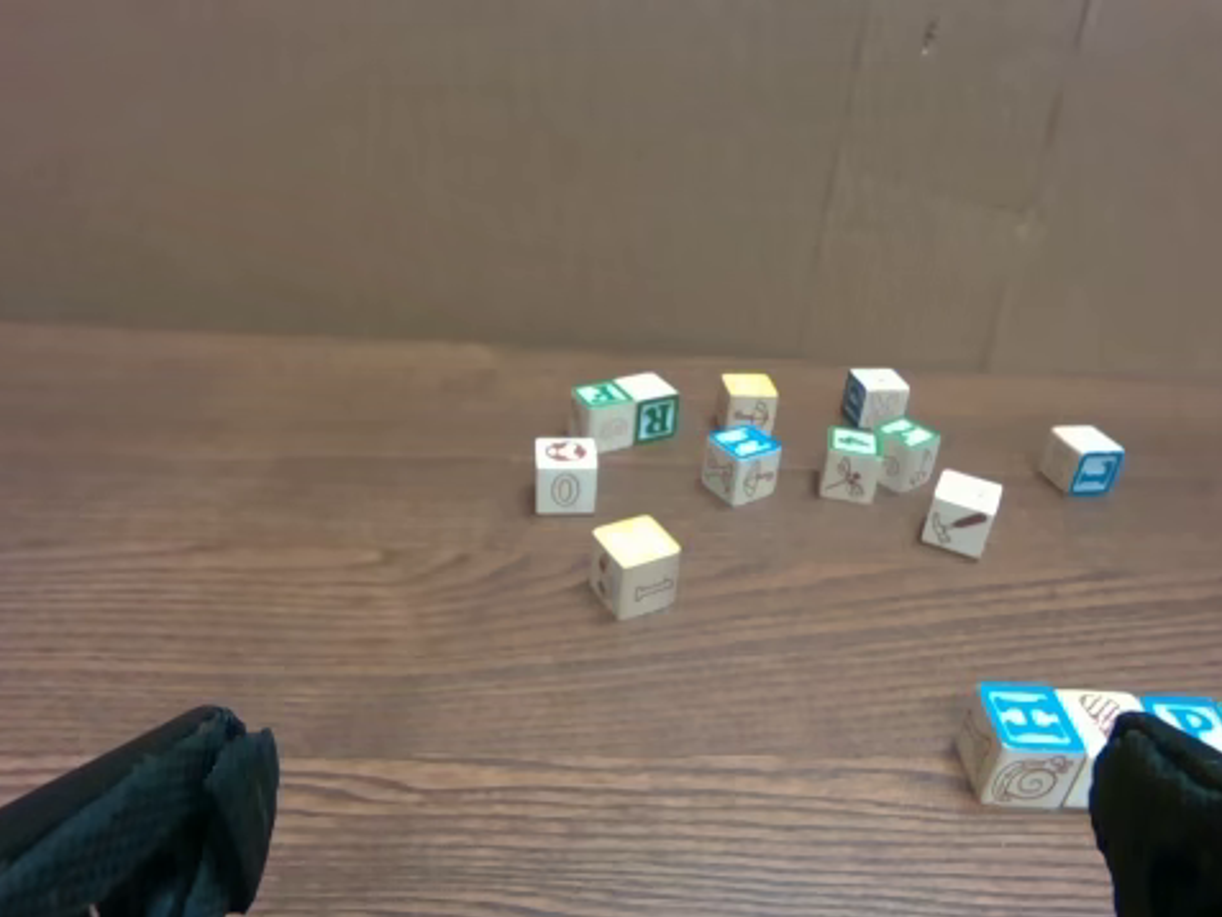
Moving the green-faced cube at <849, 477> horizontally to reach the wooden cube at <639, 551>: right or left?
Left.
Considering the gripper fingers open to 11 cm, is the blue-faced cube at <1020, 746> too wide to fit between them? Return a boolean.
False
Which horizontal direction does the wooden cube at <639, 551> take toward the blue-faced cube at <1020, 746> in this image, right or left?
Right.
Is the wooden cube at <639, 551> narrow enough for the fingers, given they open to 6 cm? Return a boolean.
True
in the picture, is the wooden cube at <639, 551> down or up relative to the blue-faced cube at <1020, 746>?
Up.
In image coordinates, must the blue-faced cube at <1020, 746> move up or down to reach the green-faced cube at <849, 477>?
Up.
